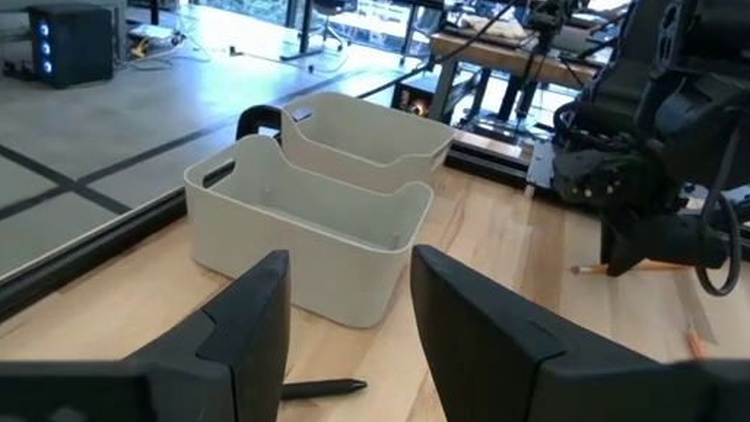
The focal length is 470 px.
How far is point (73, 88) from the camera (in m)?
3.048
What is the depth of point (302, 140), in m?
0.538
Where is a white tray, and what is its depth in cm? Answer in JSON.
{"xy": [369, 145], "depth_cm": 63.4}
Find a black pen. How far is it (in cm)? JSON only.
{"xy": [324, 387], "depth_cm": 31.2}
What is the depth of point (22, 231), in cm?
168.9
